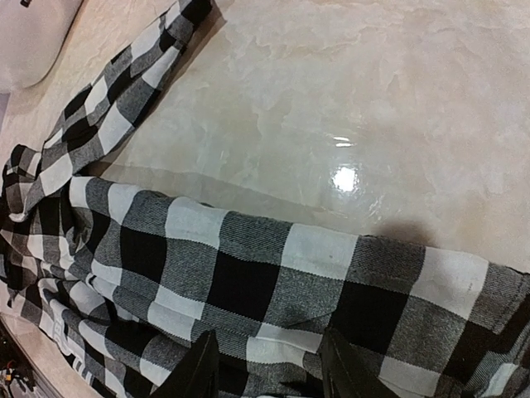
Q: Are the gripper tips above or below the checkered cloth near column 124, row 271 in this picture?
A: below
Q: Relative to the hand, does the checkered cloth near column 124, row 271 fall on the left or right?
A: left
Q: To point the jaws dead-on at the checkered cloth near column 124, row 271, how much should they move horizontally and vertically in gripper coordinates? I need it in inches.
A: left 4.2 inches, down 1.7 inches
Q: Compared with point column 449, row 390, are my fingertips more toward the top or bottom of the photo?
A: top
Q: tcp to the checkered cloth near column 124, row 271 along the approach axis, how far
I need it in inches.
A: 3.4 inches
